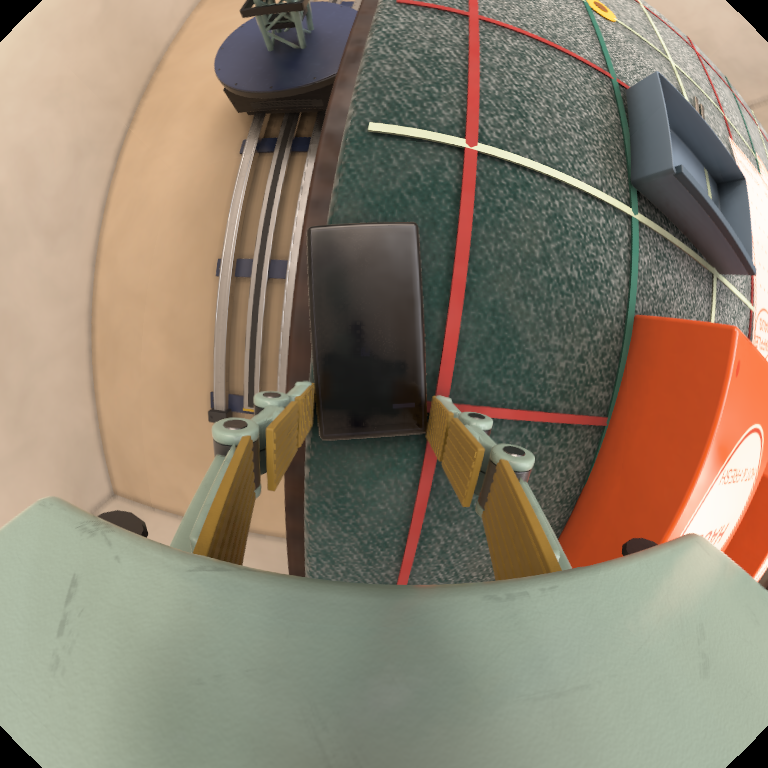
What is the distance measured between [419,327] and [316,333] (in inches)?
2.72

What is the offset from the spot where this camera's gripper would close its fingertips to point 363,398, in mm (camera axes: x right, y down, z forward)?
(-6, -14, 12)

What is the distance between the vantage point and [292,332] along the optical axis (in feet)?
0.875

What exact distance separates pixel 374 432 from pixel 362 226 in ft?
0.469

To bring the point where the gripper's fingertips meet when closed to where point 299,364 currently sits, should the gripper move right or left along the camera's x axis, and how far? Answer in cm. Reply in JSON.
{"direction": "left", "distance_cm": 6.9}

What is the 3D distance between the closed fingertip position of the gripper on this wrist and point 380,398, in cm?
2.0

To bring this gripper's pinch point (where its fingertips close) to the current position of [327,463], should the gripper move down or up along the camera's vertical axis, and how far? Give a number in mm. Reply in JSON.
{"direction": "down", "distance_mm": 39}

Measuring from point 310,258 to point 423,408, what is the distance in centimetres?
12.9

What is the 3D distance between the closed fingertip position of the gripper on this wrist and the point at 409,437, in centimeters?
5.0

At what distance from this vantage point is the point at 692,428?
147 mm

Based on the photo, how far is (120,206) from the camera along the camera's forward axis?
0.756 m

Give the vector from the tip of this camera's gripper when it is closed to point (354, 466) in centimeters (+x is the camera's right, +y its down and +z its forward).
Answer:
(-1.6, 4.1, 4.1)

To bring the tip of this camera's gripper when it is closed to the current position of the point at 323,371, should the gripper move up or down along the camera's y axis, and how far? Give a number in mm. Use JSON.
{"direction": "up", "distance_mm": 33}

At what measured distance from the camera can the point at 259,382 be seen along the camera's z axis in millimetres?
933

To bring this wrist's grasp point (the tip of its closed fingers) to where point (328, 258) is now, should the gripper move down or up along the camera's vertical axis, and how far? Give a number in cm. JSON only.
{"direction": "up", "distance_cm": 10.8}

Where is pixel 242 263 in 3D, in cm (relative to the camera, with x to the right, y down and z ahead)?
(-44.6, -38.0, 85.7)

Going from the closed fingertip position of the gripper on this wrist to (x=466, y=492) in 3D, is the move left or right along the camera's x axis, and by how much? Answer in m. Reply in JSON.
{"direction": "right", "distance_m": 0.047}

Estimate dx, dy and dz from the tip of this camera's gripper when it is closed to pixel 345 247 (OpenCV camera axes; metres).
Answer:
(-0.018, -0.116, -0.006)

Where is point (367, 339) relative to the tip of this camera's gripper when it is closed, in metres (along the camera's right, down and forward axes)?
(-0.003, -0.054, 0.006)

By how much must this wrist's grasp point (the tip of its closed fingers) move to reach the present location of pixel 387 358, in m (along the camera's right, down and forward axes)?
(0.010, -0.041, 0.009)
